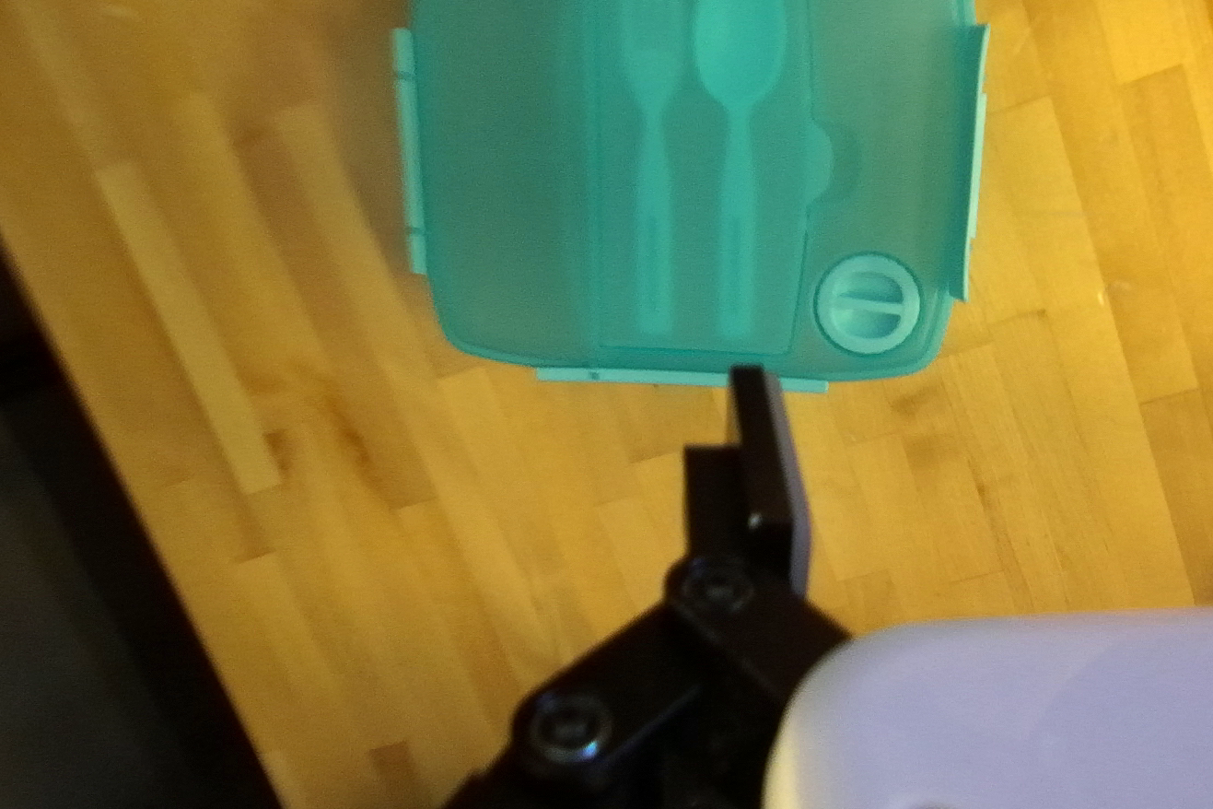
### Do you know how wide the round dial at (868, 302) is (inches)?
1.7 in

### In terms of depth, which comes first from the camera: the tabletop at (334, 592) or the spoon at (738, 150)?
the spoon

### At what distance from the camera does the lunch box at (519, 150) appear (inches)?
16.3 in

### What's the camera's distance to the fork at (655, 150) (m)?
0.400 m

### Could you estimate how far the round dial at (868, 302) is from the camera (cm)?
39.9 cm

